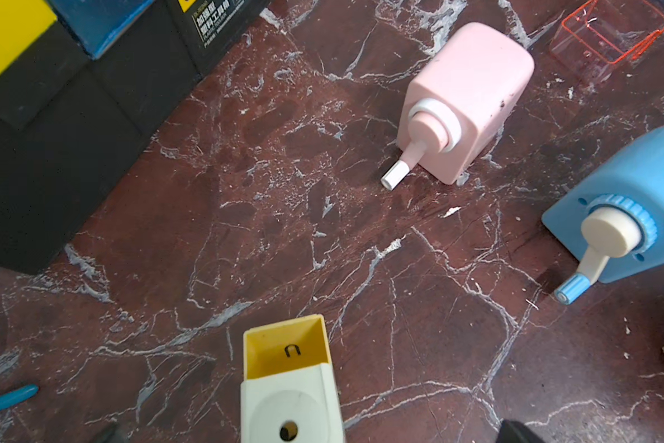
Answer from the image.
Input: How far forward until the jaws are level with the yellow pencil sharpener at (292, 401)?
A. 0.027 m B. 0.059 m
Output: B
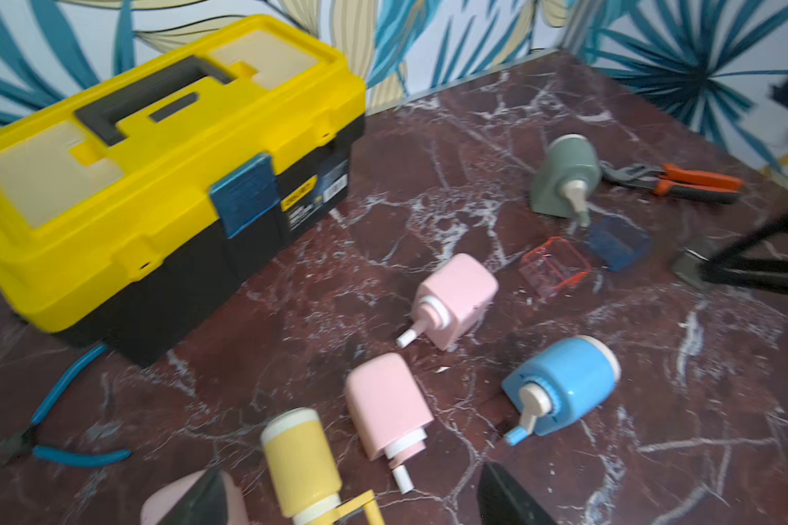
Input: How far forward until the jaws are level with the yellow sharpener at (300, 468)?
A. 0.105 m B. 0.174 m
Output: A
